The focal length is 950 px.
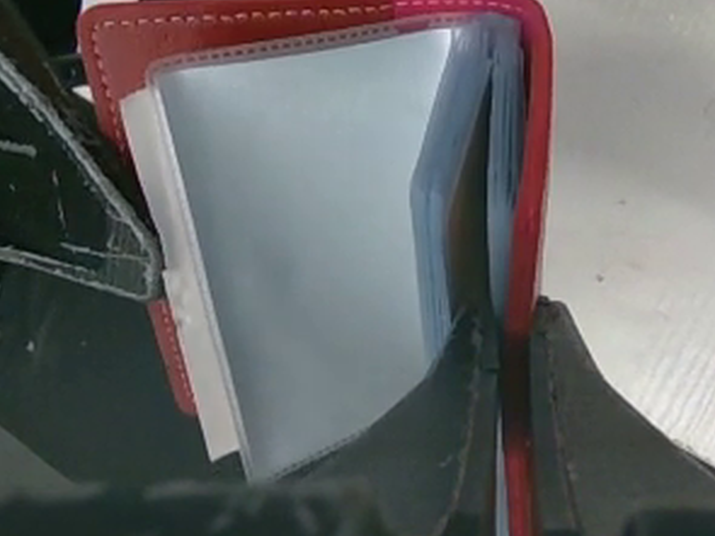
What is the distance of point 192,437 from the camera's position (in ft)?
1.41

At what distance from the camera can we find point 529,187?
0.456 feet

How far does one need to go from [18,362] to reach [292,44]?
1.124ft

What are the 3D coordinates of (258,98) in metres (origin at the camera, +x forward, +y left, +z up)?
(0.168, 0.017, 0.030)

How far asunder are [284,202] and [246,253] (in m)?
0.01

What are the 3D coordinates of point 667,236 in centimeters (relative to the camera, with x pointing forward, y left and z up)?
(32.3, -11.0, 1.1)

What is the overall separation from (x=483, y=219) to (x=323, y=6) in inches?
1.99

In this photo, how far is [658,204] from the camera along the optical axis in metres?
0.32

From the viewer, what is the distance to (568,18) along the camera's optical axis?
325 mm

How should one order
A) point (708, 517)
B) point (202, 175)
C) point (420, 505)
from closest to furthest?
1. point (708, 517)
2. point (420, 505)
3. point (202, 175)

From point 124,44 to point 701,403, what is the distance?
9.47 inches

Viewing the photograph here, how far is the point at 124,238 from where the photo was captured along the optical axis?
185 mm

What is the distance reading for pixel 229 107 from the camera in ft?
0.56

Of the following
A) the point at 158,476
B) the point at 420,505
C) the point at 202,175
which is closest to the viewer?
the point at 420,505

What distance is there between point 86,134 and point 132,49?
0.02 meters

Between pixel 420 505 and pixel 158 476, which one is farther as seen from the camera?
pixel 158 476

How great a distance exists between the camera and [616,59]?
31.9 centimetres

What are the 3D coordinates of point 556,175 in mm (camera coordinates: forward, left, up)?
(337, -72, 34)

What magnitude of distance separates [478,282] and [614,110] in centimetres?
19.6

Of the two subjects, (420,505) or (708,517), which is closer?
(708,517)

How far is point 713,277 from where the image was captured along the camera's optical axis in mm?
319

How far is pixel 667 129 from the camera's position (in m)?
0.32
